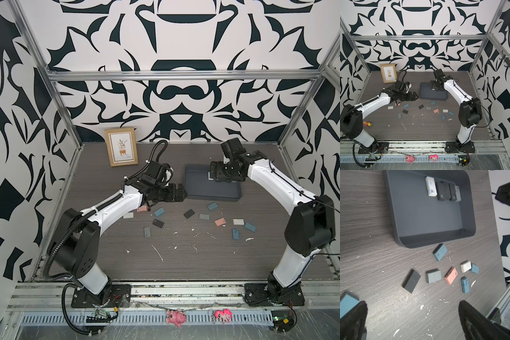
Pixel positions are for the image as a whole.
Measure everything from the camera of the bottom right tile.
Prompt: 50 centimetres forward along the gripper axis — would that still leave it short of the box at (427,214)? Yes or no?
Response: No.

Prompt: 40 centimetres forward along the gripper axis — would that still leave it short of the white eraser at (431,187)? Yes or no?
Response: No.

Prompt: 8 centimetres forward along the gripper axis — would that still leave it short of the blue eraser at (343,310)? Yes or no?
Response: No.

Prompt: Sideways and up-down adjustment to point the claw at the blue eraser at (343,310) (cm)?
Response: left 11.1, down 6.0

Prompt: What's the horizontal offset of the box at (427,214) from the tool tip in this view (cm)?
Response: right 4.4

Prompt: How much do the fingers need to go left or right to get in line with the white eraser at (431,187) (cm)?
Response: right 5.3

Prompt: camera image wise should i go up or down to be aiming at the white eraser at (431,187)
Response: up

